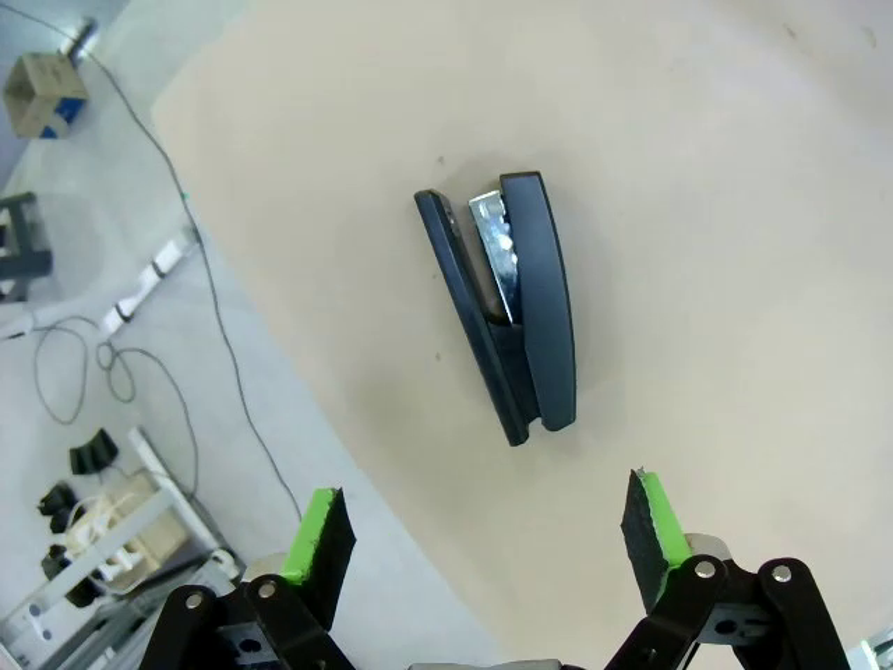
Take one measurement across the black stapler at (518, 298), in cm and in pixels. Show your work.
Actual size ≈ 10.6 cm
Edges: (480, 195), (566, 426)
Size in the image = √((566 − 480)² + (426 − 195)²) = 246 px
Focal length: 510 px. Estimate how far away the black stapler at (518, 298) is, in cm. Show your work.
Distance = focal length × actual size / size in the image = 510 × 10.6 / 246 = 22.0 cm
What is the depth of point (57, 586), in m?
0.87
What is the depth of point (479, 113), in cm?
21.9
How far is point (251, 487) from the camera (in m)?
1.43
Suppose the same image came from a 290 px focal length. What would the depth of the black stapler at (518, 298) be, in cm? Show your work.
Distance = focal length × actual size / size in the image = 290 × 10.6 / 246 = 12.5 cm
